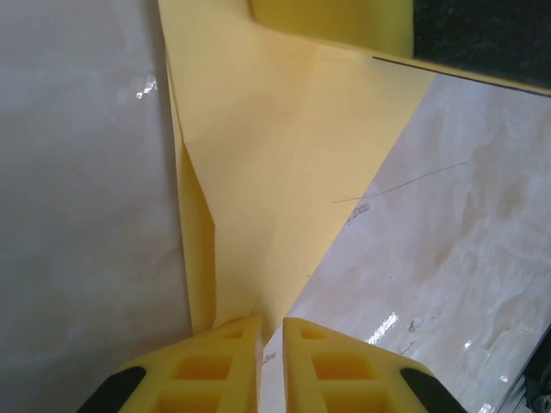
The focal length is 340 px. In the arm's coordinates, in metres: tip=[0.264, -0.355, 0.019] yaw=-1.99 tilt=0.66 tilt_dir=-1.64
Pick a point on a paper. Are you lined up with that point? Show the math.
Paper: at (275, 172)
Going straight down, the gripper lands at: (265, 327)
Gap right in the image ≈ 0.003 m
Gap up in the image ≈ 0.044 m
Image right, in the arm's axes = (cos(yaw), sin(yaw)) = (cos(-1.99), sin(-1.99)) = (-0.407, -0.913)
Image up, in the arm's axes = (-sin(yaw), cos(yaw)) = (0.913, -0.407)
Move = gap right × image right + gap up × image up = 0.003 × (-0.407, -0.913) + 0.044 × (0.913, -0.407) = (0.039, -0.021) m
Goal = tip + move = (0.264, -0.355) + (0.039, -0.021) = (0.303, -0.376) m
Distance to move = √(0.039² + (-0.021)²) = 0.044 m
Lined up (within 0.02 m)? 0.044 ≥ 0.02, so no
